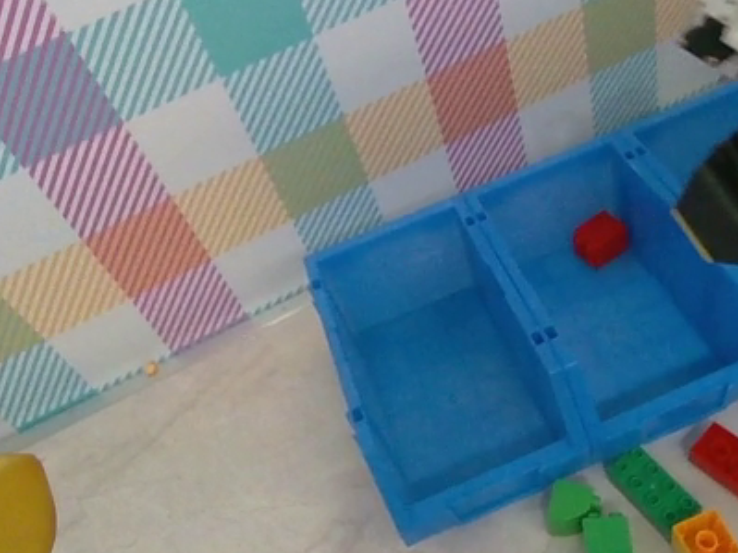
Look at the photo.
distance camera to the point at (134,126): 61.2 centimetres.
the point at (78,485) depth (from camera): 70.3 centimetres.
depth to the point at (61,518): 68.5 centimetres.
